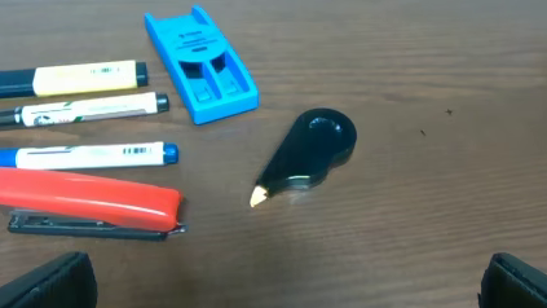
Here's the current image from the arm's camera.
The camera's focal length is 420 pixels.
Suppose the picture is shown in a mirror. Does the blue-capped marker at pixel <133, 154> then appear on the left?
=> No
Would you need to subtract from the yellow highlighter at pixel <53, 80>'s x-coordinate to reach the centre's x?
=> No
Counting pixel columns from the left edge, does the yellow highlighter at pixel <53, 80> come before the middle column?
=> Yes
